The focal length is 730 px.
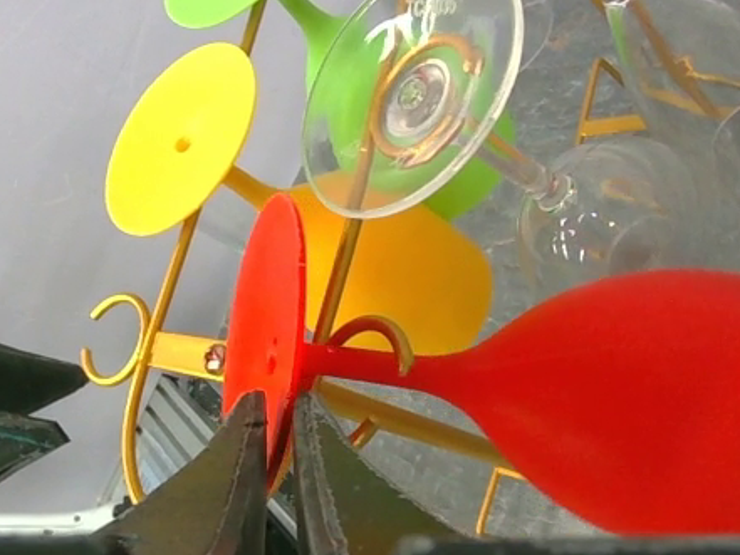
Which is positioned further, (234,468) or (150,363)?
(150,363)

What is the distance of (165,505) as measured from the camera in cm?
8.3

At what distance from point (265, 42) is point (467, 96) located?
27.62 inches

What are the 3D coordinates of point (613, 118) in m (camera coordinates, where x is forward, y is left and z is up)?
(0.556, -0.174, 0.115)

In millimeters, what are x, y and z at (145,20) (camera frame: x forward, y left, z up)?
(737, 232, 263)

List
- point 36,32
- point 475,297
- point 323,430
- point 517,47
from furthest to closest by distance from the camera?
point 36,32 → point 475,297 → point 517,47 → point 323,430

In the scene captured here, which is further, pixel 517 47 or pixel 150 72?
pixel 150 72

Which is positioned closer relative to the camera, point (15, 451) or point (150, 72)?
point (15, 451)

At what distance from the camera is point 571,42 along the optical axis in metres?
0.612

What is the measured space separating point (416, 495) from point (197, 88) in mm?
392

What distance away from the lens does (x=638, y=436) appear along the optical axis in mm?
177

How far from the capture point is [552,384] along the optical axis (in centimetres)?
17.3

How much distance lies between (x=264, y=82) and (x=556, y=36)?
13.59 inches

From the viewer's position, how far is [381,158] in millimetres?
187

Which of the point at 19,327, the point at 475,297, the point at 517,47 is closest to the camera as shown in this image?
the point at 517,47

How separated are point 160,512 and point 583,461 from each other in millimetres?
123

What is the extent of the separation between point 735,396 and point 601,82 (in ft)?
1.446

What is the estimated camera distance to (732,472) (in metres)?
0.180

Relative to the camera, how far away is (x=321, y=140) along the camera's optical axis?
20.0cm

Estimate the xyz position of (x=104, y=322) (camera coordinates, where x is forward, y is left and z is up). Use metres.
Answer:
(0.808, 0.307, -0.052)

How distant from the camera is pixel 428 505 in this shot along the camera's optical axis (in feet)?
1.785

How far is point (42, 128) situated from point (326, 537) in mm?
734

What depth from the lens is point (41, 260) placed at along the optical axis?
2.443 feet
